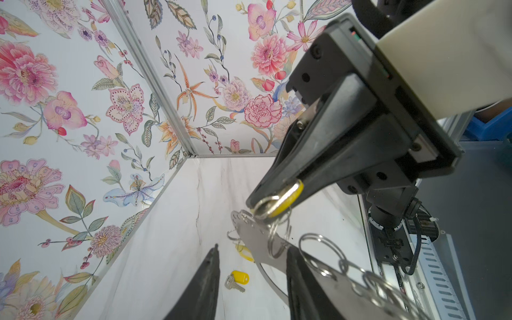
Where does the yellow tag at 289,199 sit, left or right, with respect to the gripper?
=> Right
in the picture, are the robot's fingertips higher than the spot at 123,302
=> Yes
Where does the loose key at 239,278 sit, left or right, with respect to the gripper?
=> Left
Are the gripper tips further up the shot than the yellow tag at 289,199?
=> No
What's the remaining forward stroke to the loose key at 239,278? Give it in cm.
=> Around 20.5 cm
